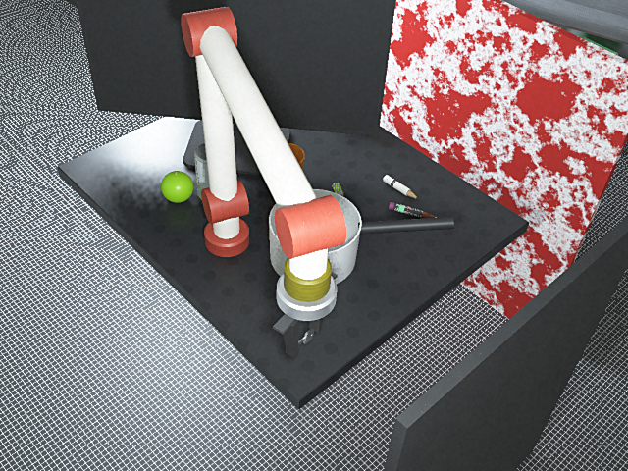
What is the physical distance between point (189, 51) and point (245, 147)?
490 mm

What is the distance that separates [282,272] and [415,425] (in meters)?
0.48

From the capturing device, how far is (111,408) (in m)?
1.94

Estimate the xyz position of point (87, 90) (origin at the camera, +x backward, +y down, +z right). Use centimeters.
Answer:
(-292.6, -57.3, -89.5)

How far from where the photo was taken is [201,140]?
163.7 cm

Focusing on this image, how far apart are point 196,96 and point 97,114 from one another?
55.57 inches

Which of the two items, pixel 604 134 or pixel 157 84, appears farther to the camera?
pixel 604 134

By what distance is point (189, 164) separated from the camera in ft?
5.18

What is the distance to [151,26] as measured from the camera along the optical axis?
1.44 metres

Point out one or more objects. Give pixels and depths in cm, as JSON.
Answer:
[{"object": "monitor", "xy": [279, 45], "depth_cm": 144.2}]

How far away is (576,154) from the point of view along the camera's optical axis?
1.75 meters

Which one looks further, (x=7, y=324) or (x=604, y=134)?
(x=7, y=324)

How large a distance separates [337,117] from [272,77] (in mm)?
161

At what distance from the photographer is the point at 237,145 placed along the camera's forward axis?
5.348ft

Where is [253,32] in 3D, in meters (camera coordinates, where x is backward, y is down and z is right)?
(-1.427, -0.391, -0.117)

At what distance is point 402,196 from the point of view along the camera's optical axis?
5.089 feet

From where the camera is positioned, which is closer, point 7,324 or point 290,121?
point 290,121

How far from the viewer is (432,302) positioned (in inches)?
54.19
